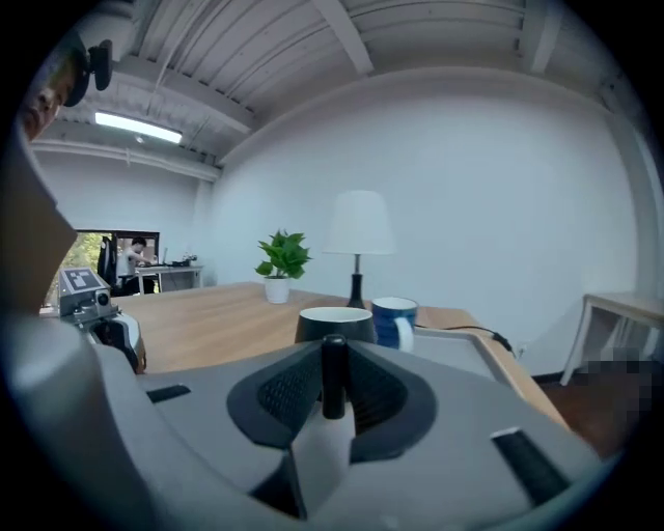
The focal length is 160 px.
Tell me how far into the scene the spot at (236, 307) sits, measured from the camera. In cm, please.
48.7
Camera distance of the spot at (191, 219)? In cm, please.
229.3
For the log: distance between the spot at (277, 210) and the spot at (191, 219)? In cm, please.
224.4
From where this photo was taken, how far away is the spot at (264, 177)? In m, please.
1.630
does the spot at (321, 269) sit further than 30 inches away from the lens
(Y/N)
Y
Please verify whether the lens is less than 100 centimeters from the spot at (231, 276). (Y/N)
N
